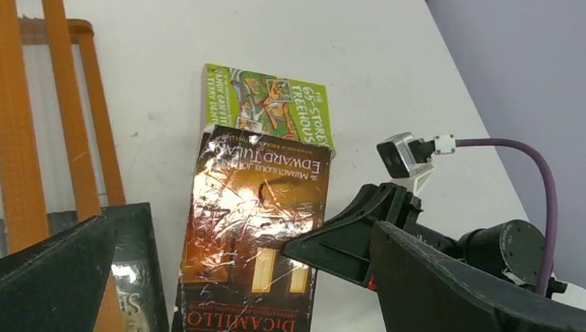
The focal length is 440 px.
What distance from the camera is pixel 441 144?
1.403 feet

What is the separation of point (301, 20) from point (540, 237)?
0.532 metres

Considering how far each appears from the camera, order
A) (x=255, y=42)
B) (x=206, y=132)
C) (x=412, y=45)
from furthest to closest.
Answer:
(x=412, y=45)
(x=255, y=42)
(x=206, y=132)

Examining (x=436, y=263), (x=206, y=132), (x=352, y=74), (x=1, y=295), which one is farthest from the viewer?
(x=352, y=74)

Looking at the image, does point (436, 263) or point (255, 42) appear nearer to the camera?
point (436, 263)

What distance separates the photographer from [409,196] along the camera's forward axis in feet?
1.345

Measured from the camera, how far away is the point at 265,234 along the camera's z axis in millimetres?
398

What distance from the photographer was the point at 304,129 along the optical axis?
66.0 cm

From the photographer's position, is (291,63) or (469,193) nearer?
(291,63)

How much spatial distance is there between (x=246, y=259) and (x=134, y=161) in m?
0.252

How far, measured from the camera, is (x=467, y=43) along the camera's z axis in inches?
37.09

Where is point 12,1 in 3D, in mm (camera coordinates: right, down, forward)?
(-177, -104, 263)

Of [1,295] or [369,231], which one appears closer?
[1,295]

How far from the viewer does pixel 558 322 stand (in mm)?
68

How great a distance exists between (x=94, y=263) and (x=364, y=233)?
12.37 inches

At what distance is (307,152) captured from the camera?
0.420m

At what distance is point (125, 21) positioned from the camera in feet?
2.056

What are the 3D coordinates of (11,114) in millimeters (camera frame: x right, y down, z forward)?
(-162, -30, 239)

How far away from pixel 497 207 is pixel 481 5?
398 mm

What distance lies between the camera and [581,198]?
804 millimetres

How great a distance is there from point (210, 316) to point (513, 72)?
759mm

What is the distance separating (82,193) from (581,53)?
0.793 m

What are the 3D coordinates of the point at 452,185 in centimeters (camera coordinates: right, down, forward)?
(27.5, 3.4, 78.8)
